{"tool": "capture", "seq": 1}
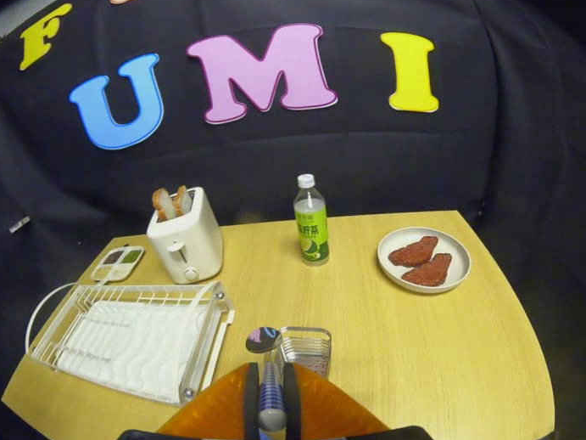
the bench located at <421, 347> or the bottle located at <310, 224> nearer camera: bench
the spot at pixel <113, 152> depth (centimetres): 70.9
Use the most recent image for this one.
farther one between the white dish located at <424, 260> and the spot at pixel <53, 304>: spot at pixel <53, 304>
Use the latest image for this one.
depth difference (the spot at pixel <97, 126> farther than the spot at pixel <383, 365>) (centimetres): 31.9
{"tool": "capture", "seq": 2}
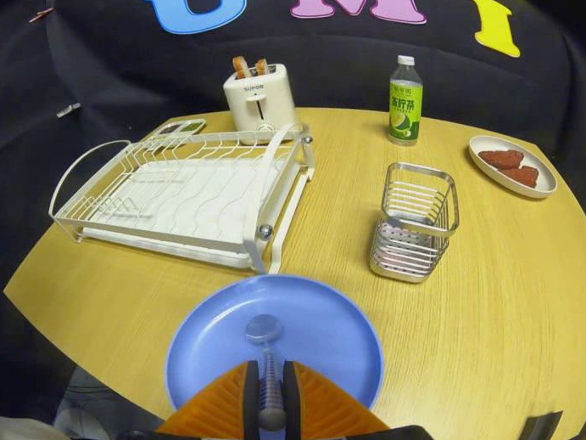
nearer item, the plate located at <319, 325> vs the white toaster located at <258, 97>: plate
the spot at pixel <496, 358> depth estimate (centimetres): 18.3
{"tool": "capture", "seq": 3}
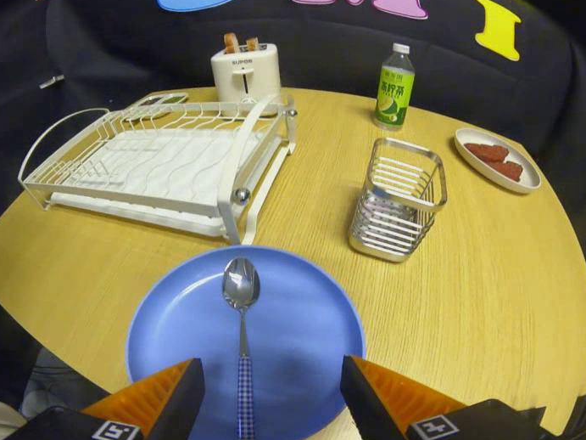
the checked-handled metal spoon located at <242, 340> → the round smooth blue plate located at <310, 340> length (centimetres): 5.7
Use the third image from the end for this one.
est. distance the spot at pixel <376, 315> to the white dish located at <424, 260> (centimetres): 17.4
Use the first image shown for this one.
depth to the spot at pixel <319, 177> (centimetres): 77.3
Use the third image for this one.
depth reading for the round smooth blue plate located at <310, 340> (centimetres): 20.8
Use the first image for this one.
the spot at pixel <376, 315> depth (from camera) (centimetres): 42.3
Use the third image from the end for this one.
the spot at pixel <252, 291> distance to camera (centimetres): 52.3
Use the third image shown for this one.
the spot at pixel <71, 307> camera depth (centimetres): 22.7
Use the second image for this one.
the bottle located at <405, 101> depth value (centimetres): 42.4
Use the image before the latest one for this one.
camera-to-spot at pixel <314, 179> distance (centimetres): 43.8
